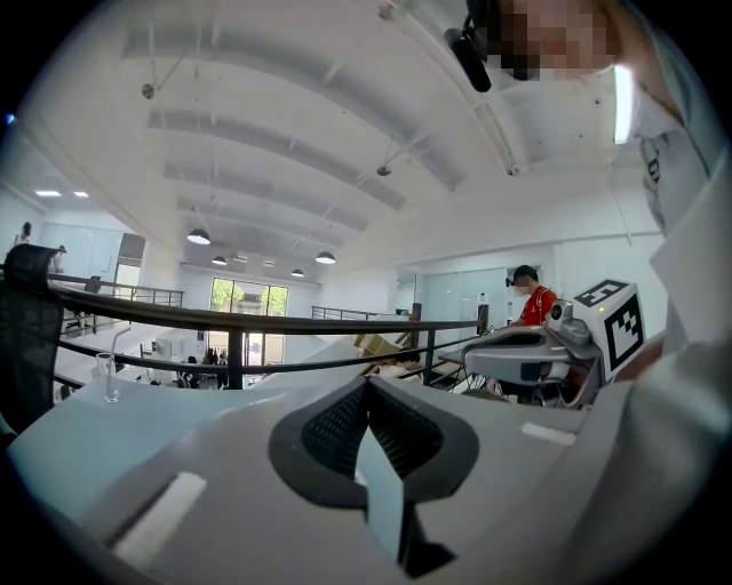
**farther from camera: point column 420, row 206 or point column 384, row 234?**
Point column 384, row 234

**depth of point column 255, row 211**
~4.47 m

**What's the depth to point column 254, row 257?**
~5.93 m

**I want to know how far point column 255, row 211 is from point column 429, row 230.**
~4.95 m

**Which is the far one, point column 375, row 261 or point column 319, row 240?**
Point column 319, row 240

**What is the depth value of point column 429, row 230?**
~3.52 m

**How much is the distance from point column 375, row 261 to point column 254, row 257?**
~4.73 m

